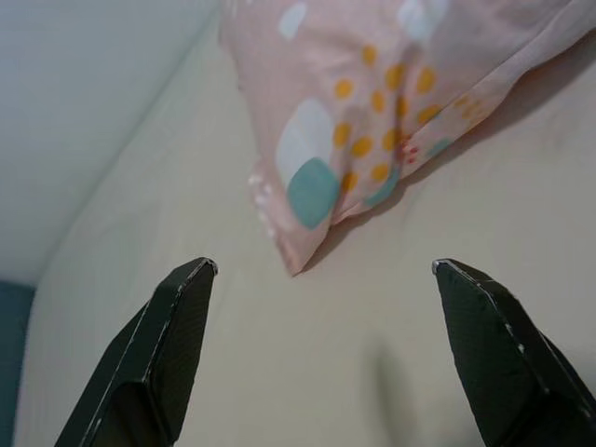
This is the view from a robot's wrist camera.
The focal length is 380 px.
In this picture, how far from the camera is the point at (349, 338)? The point at (349, 338) sits 27.0 centimetres from the camera.
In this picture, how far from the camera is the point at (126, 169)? The point at (126, 169) sits 85.4 centimetres from the camera.
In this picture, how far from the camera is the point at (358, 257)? The point at (358, 257) sits 29.8 centimetres from the camera.
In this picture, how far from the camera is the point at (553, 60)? The point at (553, 60) sits 24.2 centimetres from the camera.
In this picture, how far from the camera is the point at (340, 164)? The point at (340, 164) sits 26.5 centimetres from the camera.
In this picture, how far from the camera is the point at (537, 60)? The point at (537, 60) sits 21.6 centimetres from the camera.
